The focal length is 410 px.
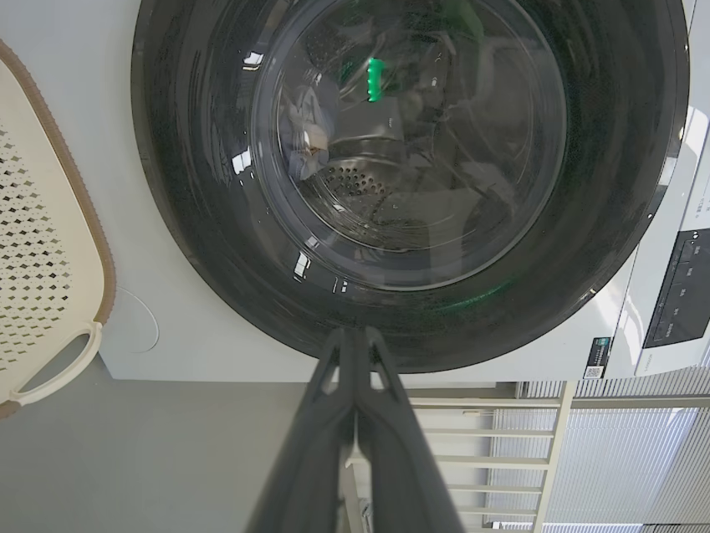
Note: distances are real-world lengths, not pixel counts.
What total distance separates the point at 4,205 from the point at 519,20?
50.3cm

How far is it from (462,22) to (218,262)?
0.309m

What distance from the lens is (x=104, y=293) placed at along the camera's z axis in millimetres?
421

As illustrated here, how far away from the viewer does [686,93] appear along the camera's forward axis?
283mm

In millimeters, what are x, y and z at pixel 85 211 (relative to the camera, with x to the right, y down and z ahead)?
(-272, -55, 411)

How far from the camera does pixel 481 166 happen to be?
0.393 m

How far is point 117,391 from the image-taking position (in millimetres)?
611

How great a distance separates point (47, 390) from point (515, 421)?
60.48 inches

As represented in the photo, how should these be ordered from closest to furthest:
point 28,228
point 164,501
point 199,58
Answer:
1. point 199,58
2. point 28,228
3. point 164,501

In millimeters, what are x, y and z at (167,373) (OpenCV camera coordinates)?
(-249, 143, 543)

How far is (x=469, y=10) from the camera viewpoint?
32.9cm

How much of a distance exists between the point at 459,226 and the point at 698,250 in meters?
0.226

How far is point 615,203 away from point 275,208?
0.313 meters

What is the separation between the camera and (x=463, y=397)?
1.484 meters

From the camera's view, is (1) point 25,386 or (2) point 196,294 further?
(2) point 196,294

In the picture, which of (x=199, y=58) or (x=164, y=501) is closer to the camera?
(x=199, y=58)

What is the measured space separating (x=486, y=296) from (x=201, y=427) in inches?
27.26

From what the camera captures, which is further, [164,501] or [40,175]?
[164,501]

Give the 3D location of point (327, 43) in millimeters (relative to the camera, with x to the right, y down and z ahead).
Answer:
(-25, -202, 366)

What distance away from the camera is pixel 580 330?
0.426 metres

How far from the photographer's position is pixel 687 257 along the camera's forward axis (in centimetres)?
37.6

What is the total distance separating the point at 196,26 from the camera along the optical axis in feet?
1.028

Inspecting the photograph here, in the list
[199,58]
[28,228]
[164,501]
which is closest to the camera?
[199,58]
